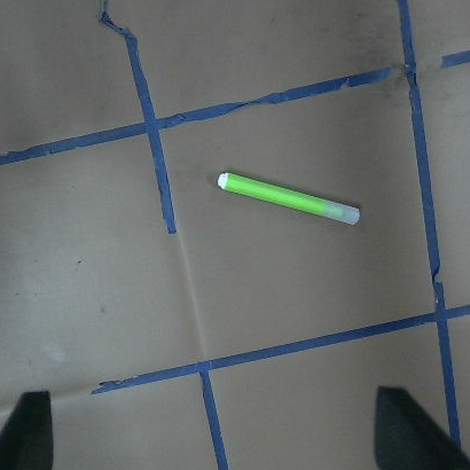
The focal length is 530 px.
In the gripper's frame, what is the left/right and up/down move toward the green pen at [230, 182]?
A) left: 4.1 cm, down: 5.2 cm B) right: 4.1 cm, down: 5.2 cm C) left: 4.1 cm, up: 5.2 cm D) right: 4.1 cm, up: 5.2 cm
D)
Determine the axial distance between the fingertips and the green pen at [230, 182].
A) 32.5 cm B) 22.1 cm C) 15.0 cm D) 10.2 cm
A)
